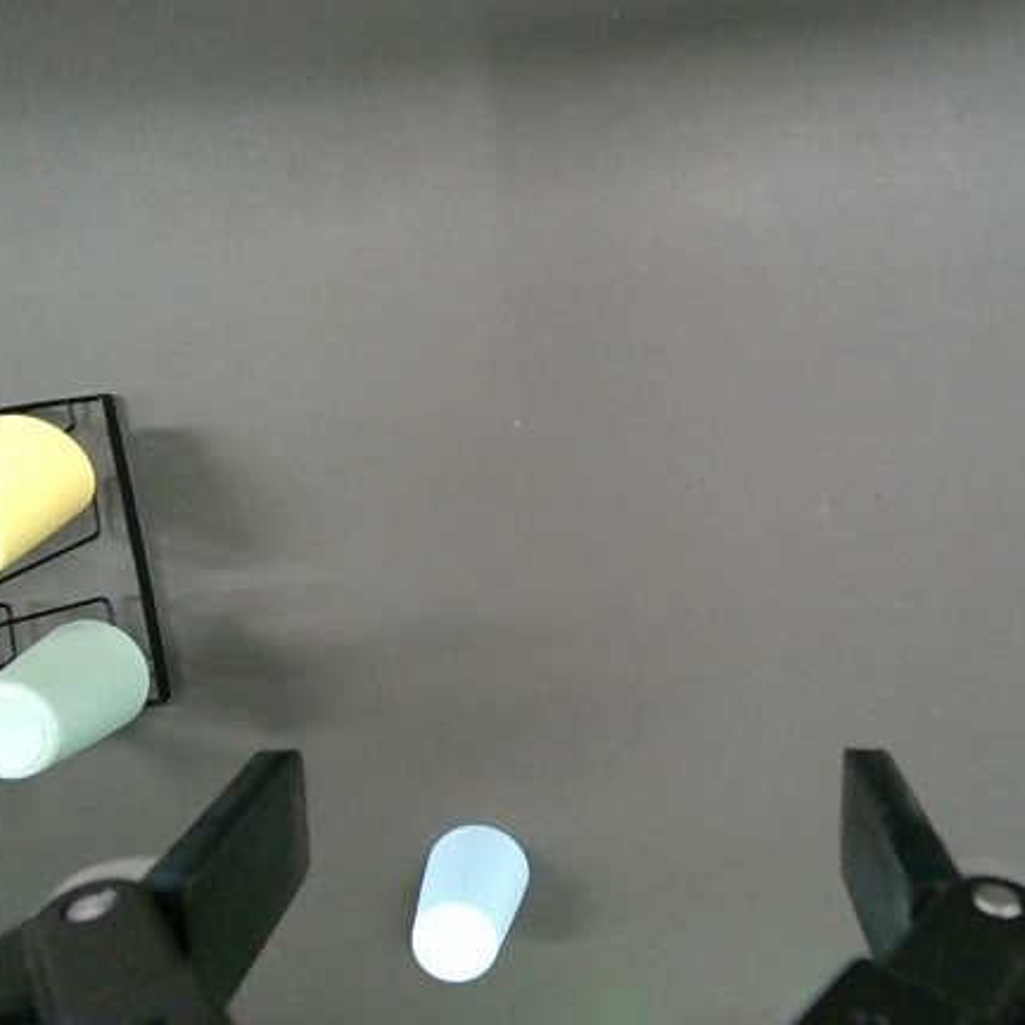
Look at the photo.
Q: How long does the blue cup measure from end to end? Measure in millimetres.
A: Measured end to end, the blue cup is approximately 107 mm.
Q: Does a 200 mm opening suffice to grasp the blue cup across its width?
A: yes
